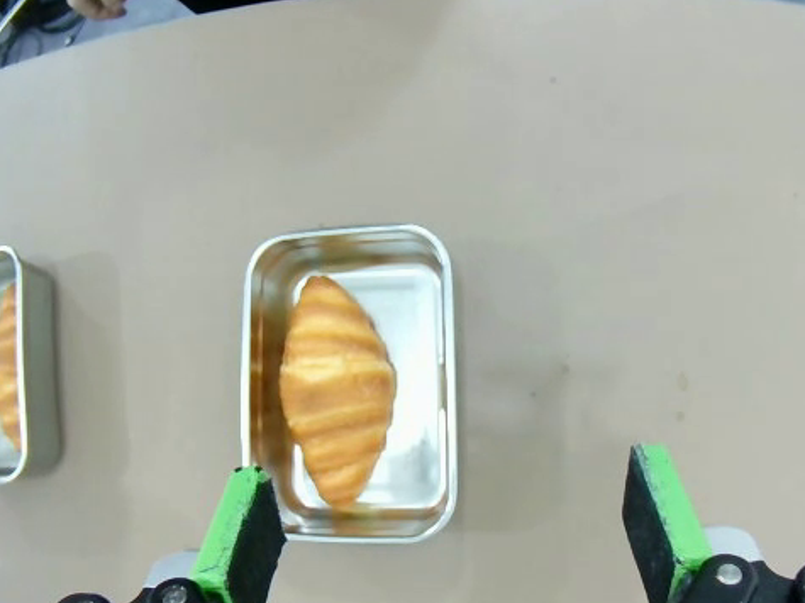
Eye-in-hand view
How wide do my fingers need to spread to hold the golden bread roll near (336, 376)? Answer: 6.8 cm.
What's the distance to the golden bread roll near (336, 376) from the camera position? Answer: 35.7 cm.
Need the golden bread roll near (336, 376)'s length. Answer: 13.9 cm.
